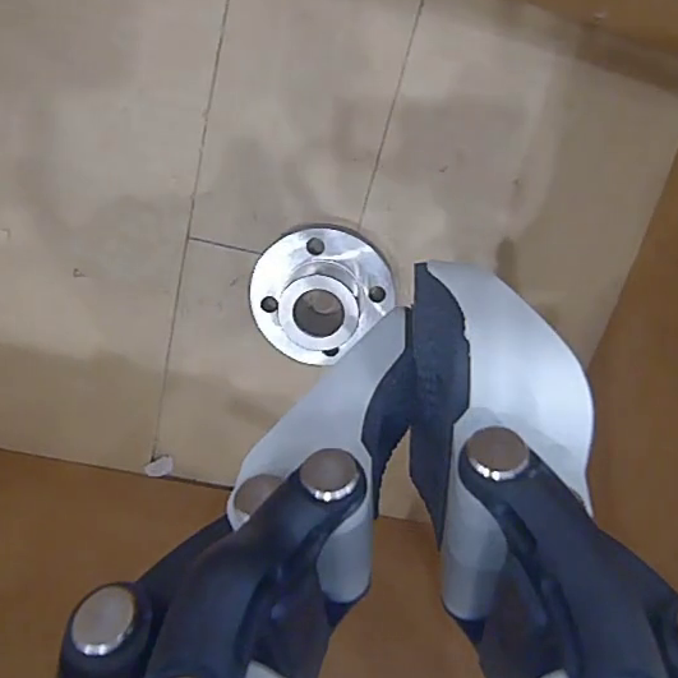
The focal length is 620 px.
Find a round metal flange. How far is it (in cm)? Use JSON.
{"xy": [322, 286], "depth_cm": 22.6}
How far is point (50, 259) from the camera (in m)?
0.225
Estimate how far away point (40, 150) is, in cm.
21.1
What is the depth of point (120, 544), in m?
0.232
